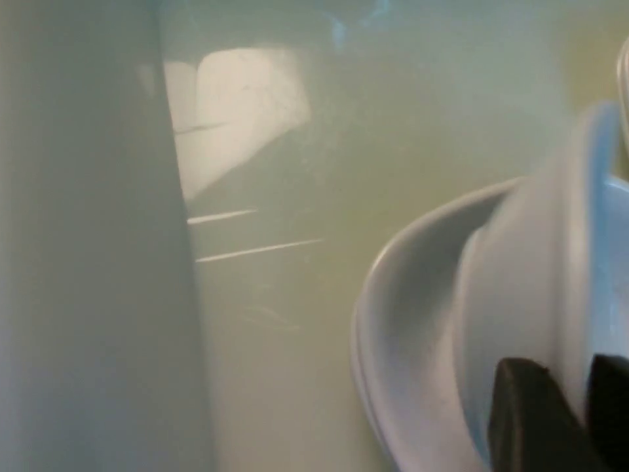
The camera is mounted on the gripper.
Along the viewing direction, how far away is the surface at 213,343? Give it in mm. 258
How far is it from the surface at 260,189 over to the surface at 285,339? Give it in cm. 7.1
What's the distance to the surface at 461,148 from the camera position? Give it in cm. 28.1
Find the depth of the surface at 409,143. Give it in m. 0.283
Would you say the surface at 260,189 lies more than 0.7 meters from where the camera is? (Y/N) N
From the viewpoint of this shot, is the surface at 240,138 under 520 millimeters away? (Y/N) Y
